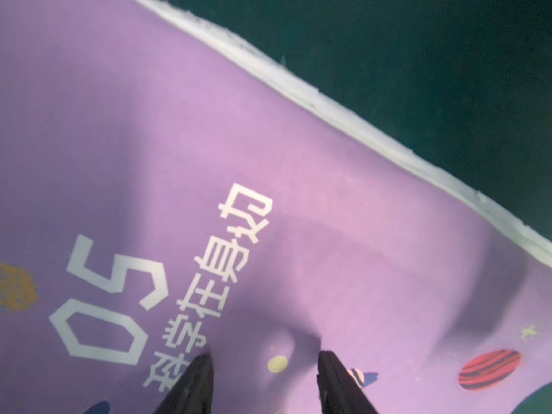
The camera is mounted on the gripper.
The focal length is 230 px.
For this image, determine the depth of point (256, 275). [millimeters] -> 81 millimeters
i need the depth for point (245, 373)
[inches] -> 3.5 inches
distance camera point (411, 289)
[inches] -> 3.6 inches
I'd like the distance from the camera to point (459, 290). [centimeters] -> 9.7 centimeters
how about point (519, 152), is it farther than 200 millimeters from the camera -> No
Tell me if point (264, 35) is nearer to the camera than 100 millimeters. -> Yes
